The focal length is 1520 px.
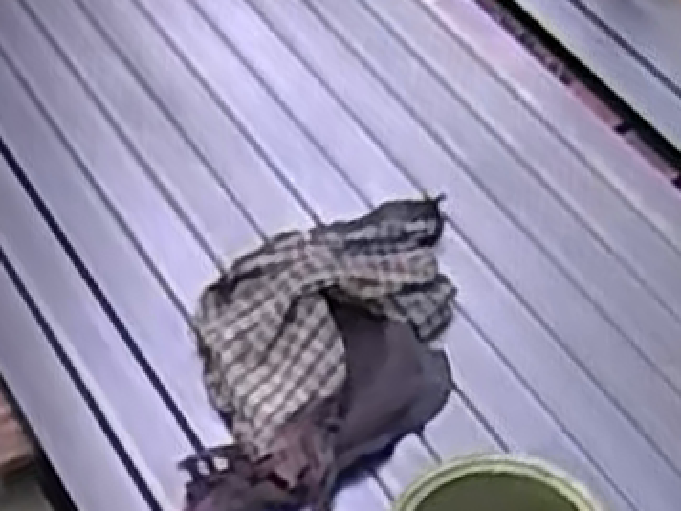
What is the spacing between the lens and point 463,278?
1.55 m

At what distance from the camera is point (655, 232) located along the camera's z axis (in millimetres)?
1584

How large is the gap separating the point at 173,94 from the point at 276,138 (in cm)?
13.3

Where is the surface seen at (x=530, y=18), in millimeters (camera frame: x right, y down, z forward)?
(283, -350, 2283)

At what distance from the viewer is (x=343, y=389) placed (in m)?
1.41

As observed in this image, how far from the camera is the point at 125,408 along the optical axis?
1432 mm

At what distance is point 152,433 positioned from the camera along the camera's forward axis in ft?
4.64

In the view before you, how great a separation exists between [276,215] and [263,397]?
25.5 cm

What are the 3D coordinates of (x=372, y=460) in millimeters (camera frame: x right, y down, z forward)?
(29, 187, 1380)

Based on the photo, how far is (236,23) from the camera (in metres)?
1.84

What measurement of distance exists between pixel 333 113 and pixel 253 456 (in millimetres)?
484

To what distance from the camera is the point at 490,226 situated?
1587 mm

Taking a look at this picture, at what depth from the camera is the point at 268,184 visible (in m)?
1.60

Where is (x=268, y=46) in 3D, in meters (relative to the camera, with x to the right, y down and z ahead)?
(-0.084, -0.243, 1.813)

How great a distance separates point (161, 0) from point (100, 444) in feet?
2.06

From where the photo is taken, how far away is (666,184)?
1664 millimetres
